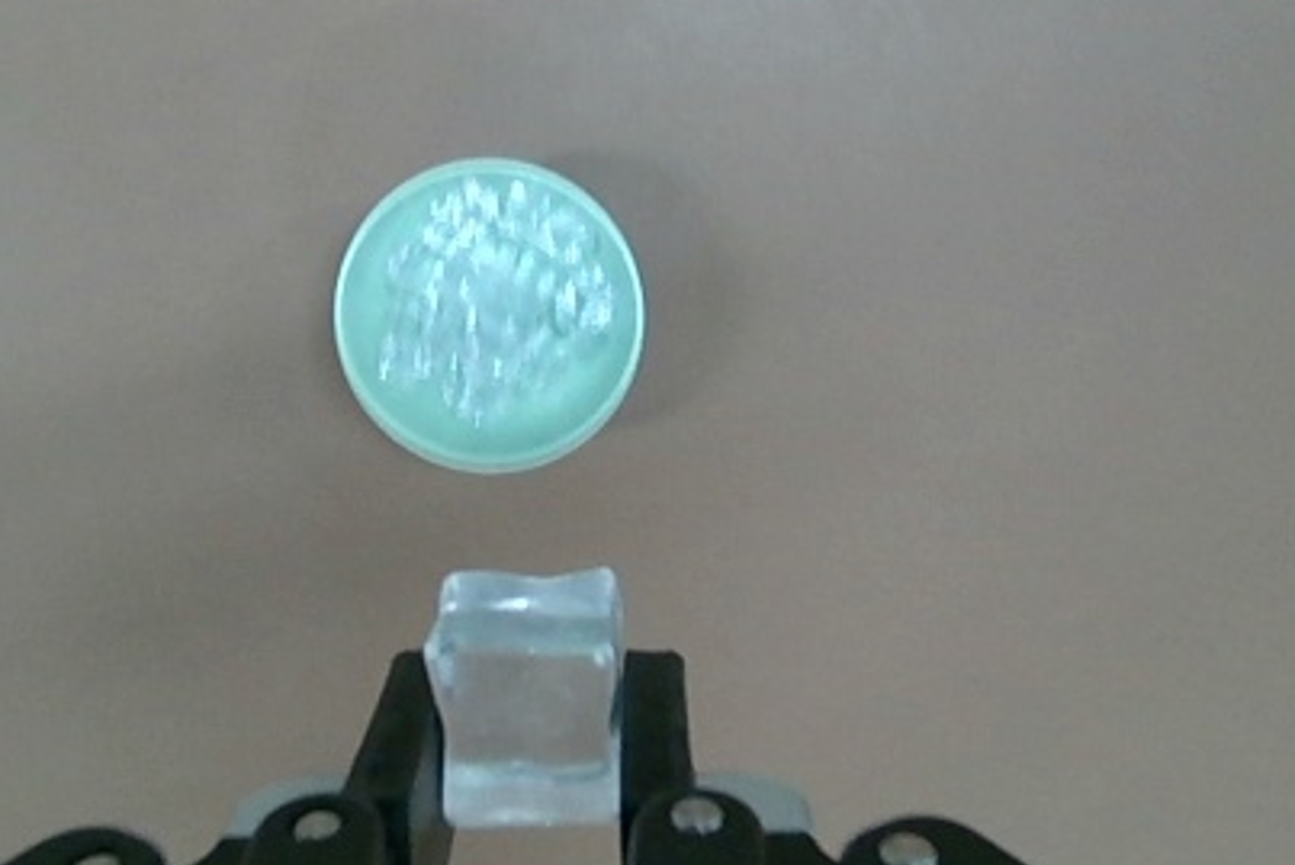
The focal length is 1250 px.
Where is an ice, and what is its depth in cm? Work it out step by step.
Pixel: (522, 647)
Edges: (523, 577), (523, 824)
Span in the image = 824 - 577 = 247 px
Actual span ≈ 2.9 cm
Distance from the camera = focal length * actual span / span in the image = 1250 * 2.9 / 247 = 14.7 cm
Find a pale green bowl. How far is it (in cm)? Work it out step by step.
Pixel: (541, 429)
Edges: (490, 159), (490, 471)
Span in the image = 471 - 159 = 312 px
Actual span ≈ 13.9 cm
Distance from the camera = focal length * actual span / span in the image = 1250 * 13.9 / 312 = 55.7 cm
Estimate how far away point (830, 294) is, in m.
0.587
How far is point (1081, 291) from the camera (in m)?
0.586
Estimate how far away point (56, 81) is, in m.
0.579
